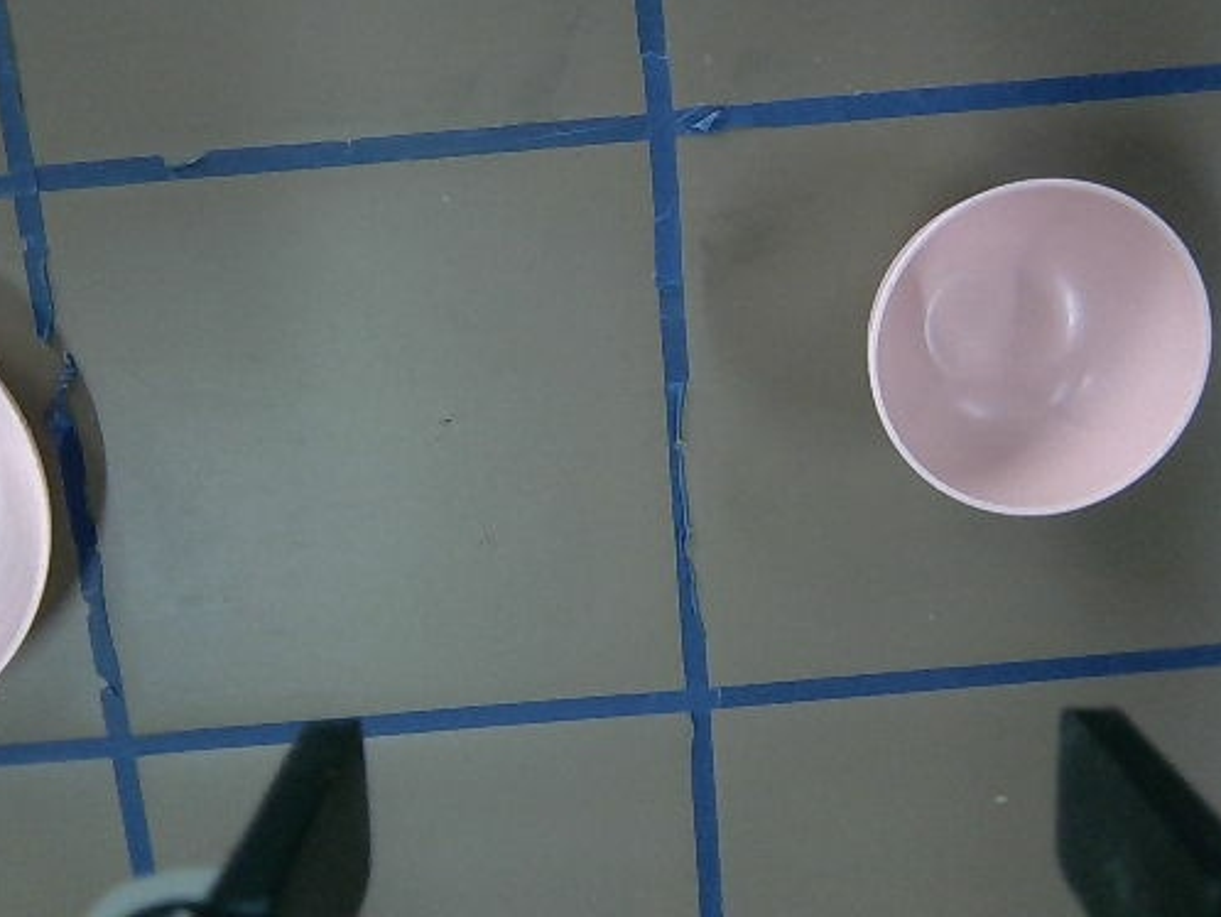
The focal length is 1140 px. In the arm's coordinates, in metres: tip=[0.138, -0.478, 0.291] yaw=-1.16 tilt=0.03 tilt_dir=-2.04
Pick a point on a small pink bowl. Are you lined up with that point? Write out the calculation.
Small pink bowl: at (1038, 339)
Where the gripper would land: (644, 389)
Offset right in the image ≈ 0.152 m
Offset up in the image ≈ 0.016 m
Image right, in the arm's axes = (cos(yaw), sin(yaw)) = (cos(-1.16), sin(-1.16)) = (0.399, -0.917)
Image up, in the arm's axes = (-sin(yaw), cos(yaw)) = (0.917, 0.399)
Move = offset right * image right + offset up * image up = 0.152 * (0.399, -0.917) + 0.016 * (0.917, 0.399) = (0.075, -0.133) m
Target = tip + move = (0.138, -0.478) + (0.075, -0.133) = (0.213, -0.611) m
Length of the move = sqrt(0.075^2 + (-0.133)^2) = 0.153 m
Lined up (within 0.02 m)? 0.153 >= 0.02, so no
